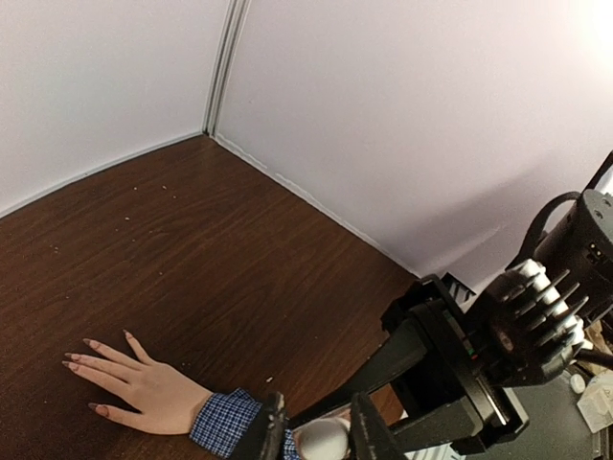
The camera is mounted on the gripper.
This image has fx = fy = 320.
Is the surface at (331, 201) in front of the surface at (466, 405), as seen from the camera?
Nope

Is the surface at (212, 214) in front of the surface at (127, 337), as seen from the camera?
Nope

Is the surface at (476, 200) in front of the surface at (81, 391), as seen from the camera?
Nope

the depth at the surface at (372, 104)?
23.1 inches

